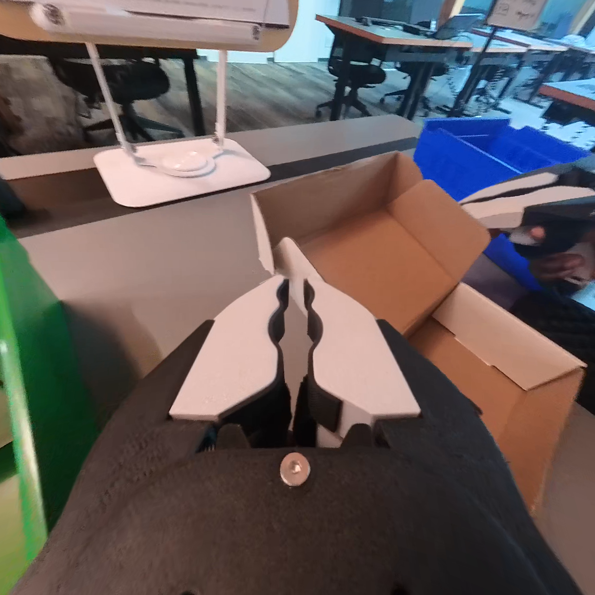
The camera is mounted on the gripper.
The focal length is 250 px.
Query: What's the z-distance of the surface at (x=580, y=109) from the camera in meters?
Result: about 1.176 m
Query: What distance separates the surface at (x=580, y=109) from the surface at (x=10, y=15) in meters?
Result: about 1.959 m
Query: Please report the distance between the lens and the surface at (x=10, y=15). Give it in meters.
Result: about 0.205 m
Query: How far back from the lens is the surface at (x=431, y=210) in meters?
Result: about 0.216 m
